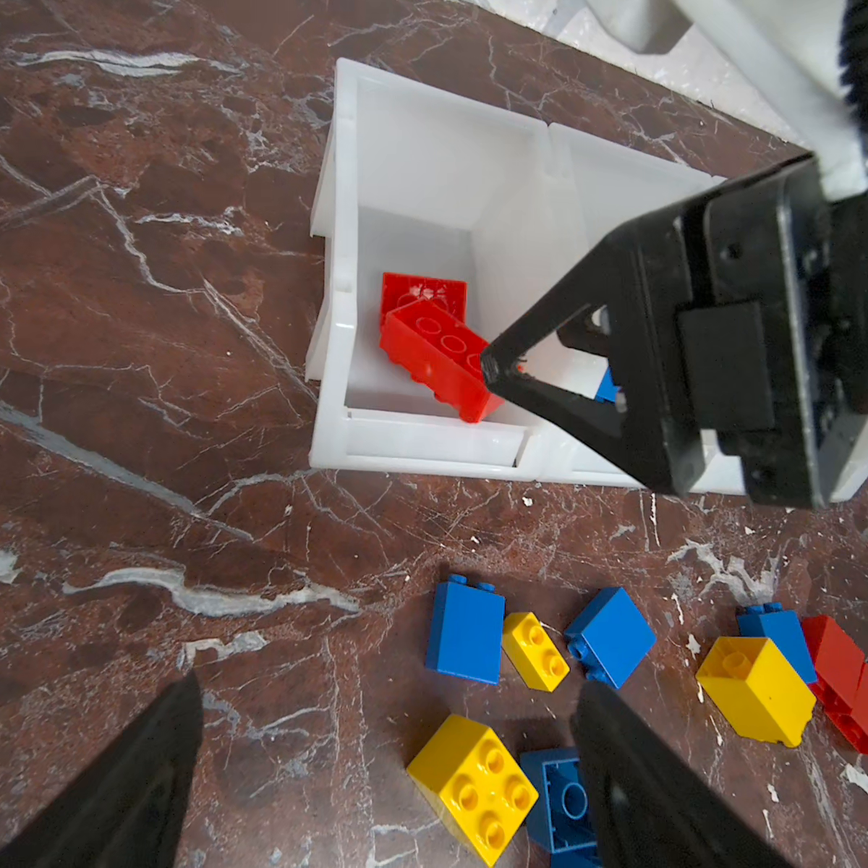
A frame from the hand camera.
Which of the blue brick near x=767, y=622 and the blue lego near x=469, y=610 is the more distant one from the gripper's fingertips?
=> blue brick
what's the camera-frame offset from the blue lego near x=469, y=610 to the yellow brick near x=464, y=769 (left/right, up/down, forward/back)? (in cm) Use signs: + is right and up and forward.
=> [-1.0, -4.4, -4.5]
Is the red lego near x=430, y=345 offset from the gripper's forward axis by more than 1 centimeter?
=> yep
Would the gripper fingertips undershoot the red lego near x=430, y=345 given a forward move of 40 centimeters?
=> nope
